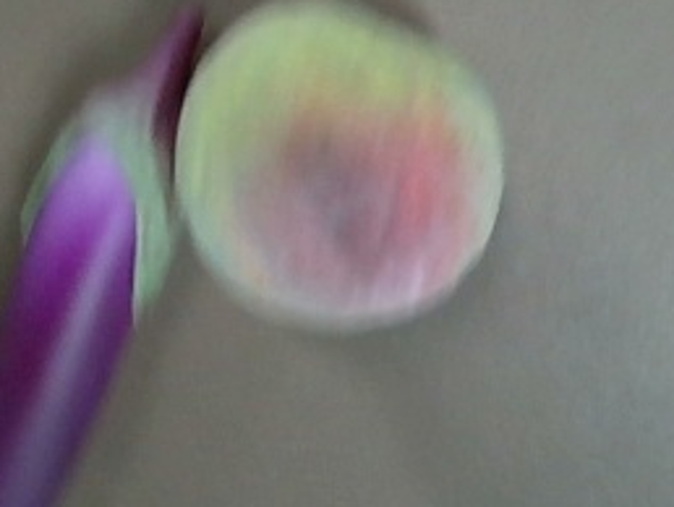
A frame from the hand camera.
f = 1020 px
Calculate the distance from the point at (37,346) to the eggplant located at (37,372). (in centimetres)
0.7

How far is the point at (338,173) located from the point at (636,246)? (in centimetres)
11.5

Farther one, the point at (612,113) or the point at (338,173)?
point at (612,113)

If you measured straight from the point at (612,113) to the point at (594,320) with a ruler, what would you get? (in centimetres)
6.1

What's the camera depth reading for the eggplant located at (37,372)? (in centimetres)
26.0

